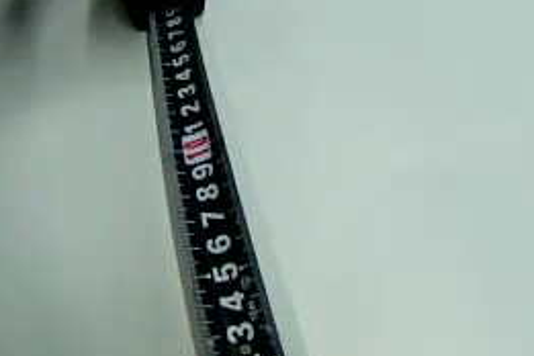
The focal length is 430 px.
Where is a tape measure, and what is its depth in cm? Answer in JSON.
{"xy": [234, 328], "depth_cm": 12.5}
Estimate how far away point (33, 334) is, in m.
0.140
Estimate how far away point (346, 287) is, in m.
0.144
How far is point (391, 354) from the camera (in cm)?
13.2
